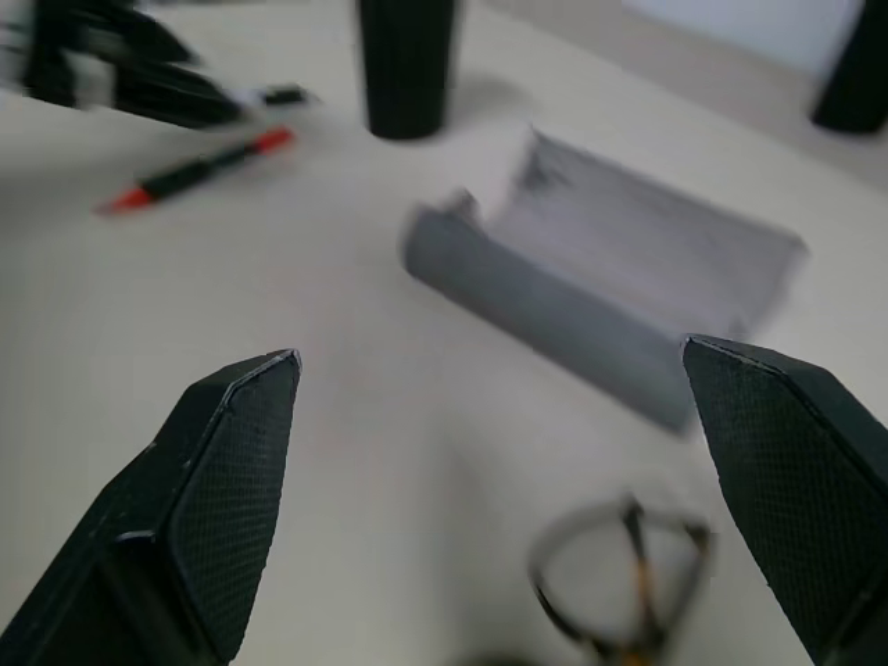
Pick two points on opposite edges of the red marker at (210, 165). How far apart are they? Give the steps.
True size ≈ 13.0 cm
Edges: (103, 211), (291, 132)
Apparent size = √((291 − 103)² + (211 − 132)²) = 204 px
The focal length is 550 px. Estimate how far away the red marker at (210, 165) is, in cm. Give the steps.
Depth = focal length × true size ÷ apparent size = 550 × 13.0 ÷ 204 = 35.0 cm
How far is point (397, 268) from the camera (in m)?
0.288
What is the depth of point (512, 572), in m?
0.180
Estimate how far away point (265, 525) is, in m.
0.080
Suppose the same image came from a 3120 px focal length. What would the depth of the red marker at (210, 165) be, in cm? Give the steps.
Depth = focal length × true size ÷ apparent size = 3120 × 13.0 ÷ 204 = 198.8 cm
